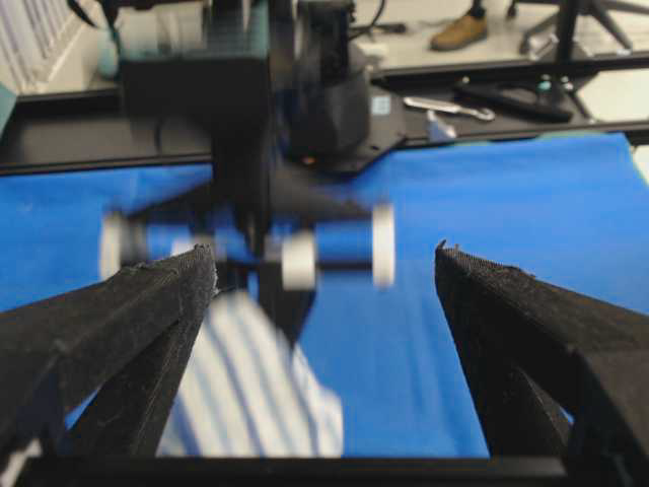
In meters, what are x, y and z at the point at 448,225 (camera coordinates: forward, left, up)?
(0.588, -0.123, 0.012)

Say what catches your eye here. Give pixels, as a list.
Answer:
- towel [254, 391]

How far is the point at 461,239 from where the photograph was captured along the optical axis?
57.0cm

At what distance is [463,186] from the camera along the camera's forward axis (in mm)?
633

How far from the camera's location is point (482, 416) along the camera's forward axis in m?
0.130

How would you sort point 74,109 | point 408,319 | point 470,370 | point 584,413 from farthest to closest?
1. point 74,109
2. point 408,319
3. point 470,370
4. point 584,413

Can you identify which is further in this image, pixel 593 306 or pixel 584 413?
pixel 593 306

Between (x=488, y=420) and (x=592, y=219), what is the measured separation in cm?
50.3

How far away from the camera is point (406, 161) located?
2.216ft

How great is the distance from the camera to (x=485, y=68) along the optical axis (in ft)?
2.676

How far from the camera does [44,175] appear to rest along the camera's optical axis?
0.710m

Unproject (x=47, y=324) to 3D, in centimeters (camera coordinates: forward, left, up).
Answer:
(10.4, 4.3, -1.4)

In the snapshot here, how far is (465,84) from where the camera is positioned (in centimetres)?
81.2

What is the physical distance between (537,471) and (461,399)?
36.2 centimetres

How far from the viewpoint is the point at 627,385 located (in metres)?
0.087

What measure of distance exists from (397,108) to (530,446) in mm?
650

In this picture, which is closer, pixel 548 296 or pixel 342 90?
pixel 548 296
